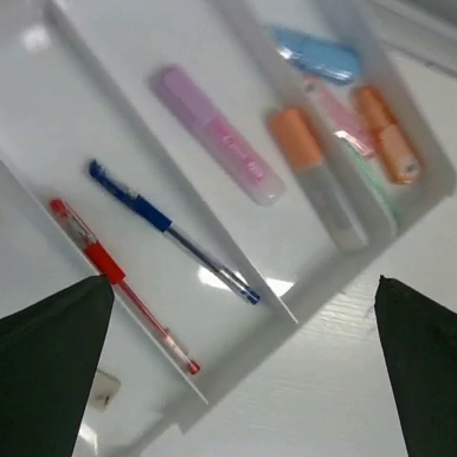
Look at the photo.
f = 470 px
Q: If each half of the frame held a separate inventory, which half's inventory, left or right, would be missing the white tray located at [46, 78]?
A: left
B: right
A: B
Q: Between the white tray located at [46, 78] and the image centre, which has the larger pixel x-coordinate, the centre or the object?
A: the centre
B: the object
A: A
